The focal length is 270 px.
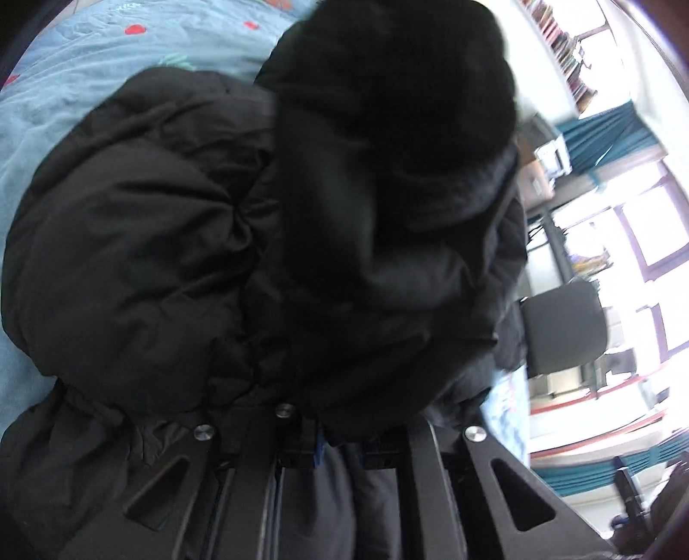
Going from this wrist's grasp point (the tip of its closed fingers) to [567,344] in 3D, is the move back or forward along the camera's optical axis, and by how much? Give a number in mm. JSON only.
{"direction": "forward", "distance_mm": 766}

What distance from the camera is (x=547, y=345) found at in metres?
0.968

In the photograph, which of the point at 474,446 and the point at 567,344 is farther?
the point at 567,344

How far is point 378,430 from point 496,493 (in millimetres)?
42

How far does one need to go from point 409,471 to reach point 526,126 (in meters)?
2.052

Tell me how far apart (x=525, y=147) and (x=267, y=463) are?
190.5 centimetres

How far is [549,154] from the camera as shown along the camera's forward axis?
115.5cm

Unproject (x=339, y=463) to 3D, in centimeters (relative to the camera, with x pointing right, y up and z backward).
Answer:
(-0.1, -12.4, -16.4)

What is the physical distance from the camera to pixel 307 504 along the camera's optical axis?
0.439 feet

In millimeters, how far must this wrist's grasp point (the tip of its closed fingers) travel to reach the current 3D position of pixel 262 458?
75

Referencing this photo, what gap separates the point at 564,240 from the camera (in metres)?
1.131

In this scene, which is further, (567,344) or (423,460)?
(567,344)

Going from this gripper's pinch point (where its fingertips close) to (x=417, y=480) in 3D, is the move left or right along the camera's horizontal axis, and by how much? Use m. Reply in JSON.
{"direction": "right", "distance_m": 0.019}

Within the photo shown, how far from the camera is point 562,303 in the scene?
0.943m

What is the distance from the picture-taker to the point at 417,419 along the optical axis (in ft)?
0.252

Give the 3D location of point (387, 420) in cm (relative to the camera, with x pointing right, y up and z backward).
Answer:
(1.4, -3.9, -7.4)

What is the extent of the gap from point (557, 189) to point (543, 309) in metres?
1.101

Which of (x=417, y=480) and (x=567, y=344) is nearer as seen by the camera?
(x=417, y=480)

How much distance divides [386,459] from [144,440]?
0.132 m

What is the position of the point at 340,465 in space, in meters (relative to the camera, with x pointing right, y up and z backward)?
(0.000, -0.126, -0.163)

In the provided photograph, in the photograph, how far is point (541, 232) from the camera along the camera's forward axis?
1.535m

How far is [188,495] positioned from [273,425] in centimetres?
3.8

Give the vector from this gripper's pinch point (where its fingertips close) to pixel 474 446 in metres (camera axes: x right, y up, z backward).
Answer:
(0.038, -0.009, 0.071)

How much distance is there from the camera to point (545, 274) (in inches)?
60.91

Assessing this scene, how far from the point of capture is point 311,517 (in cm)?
12.9
